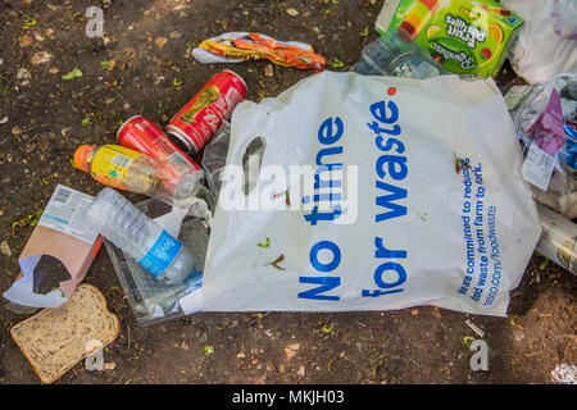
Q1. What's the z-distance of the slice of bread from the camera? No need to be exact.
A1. about 87 centimeters

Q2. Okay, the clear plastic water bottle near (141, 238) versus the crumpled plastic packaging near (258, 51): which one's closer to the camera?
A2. the clear plastic water bottle

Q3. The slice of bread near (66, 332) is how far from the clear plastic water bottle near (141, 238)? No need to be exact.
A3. about 19 centimeters

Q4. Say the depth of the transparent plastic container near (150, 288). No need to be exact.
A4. about 85 centimeters

